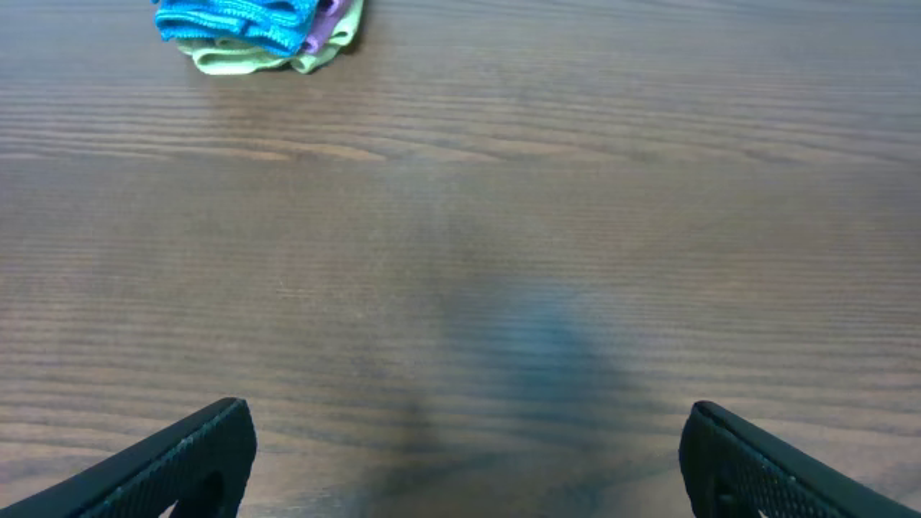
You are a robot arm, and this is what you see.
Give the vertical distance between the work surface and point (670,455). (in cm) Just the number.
0.0
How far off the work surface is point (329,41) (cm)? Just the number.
1.6
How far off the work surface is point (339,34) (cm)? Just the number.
1.6
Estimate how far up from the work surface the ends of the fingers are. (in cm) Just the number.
10.9
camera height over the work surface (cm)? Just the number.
20.6
